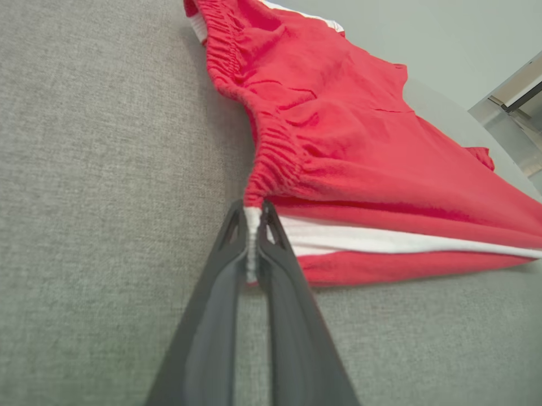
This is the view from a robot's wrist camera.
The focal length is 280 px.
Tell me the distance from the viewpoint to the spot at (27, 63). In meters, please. Along the camera's viewing axis, the spot at (27, 63) is 0.111 meters out.
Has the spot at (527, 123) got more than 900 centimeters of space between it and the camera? Nope
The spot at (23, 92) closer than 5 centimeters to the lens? Nope
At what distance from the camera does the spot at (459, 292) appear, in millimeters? Looking through the camera, the spot at (459, 292) is about 198 millimeters away.
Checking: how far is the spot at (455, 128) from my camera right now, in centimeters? From the lens, the spot at (455, 128) is about 43.4 centimeters away.
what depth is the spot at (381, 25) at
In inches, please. Seen from the camera, the spot at (381, 25) lies at a depth of 28.3 inches.
